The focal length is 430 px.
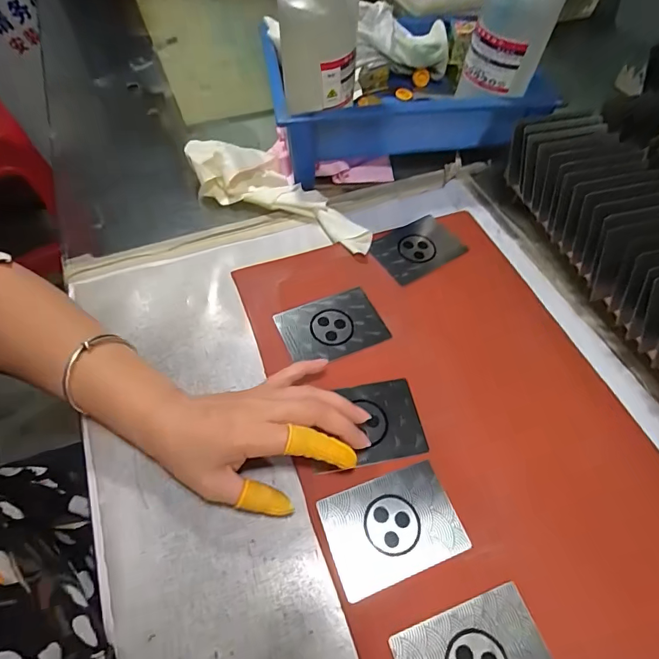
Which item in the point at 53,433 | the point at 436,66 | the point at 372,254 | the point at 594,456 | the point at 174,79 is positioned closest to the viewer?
the point at 594,456

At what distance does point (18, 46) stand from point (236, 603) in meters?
1.67

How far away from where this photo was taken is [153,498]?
30.2 cm

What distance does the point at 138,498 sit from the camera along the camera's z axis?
303 millimetres

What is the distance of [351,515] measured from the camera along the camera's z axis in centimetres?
29.4

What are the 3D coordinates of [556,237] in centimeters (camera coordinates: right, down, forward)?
(21.1, -8.6, 40.0)

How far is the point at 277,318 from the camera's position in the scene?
37.4 centimetres

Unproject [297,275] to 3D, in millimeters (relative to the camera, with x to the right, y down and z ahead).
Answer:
(-30, -52, 412)

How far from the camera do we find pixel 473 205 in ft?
1.62

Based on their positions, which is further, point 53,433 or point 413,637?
point 53,433

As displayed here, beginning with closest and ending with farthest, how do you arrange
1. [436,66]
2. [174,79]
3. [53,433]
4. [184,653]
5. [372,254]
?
1. [184,653]
2. [372,254]
3. [53,433]
4. [436,66]
5. [174,79]

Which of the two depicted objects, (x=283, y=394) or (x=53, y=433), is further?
(x=53, y=433)

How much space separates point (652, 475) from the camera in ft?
1.09

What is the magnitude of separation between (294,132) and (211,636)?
0.43 m

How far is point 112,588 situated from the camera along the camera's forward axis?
27.2 centimetres

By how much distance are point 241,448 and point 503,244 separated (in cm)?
34.0

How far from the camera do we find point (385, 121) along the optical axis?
0.44 meters

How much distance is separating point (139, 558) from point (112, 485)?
0.179 ft

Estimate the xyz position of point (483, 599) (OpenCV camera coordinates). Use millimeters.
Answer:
(96, 168, 268)

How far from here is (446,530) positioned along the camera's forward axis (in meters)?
0.29

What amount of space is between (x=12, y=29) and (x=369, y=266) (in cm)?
151.6

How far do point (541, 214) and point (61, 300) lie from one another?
426mm

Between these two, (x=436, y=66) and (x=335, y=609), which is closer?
(x=335, y=609)
